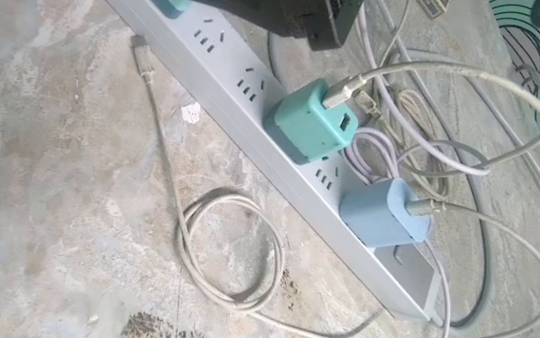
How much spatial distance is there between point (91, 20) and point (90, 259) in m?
0.145

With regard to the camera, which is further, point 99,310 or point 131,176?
point 131,176

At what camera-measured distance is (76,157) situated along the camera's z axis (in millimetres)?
233

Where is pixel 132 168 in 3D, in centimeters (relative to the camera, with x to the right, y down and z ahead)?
(-8.9, 0.0, 25.4)

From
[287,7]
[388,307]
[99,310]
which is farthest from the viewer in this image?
[388,307]

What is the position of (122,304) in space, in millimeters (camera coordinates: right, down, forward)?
(-87, 74, 230)

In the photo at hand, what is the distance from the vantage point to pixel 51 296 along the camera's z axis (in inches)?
8.18

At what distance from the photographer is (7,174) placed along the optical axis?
20.8cm

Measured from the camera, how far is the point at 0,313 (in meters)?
0.191

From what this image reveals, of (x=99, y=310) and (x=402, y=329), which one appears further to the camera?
(x=402, y=329)

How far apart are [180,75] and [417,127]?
0.275 metres

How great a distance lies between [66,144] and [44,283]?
0.247 ft

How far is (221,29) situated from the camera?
28.5 cm

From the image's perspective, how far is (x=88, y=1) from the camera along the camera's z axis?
0.858 ft

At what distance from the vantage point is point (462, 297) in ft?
1.427

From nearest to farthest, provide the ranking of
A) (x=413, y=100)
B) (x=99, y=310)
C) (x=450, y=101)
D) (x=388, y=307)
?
(x=99, y=310)
(x=388, y=307)
(x=413, y=100)
(x=450, y=101)

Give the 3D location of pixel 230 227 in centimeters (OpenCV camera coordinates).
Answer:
(-3.0, 3.9, 28.8)

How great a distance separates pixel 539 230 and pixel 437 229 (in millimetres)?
215

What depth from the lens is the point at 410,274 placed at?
34.3 centimetres

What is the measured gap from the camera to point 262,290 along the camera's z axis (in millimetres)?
293

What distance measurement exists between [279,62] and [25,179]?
8.77 inches

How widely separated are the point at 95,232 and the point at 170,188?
56 mm

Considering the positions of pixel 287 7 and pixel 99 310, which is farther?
pixel 99 310
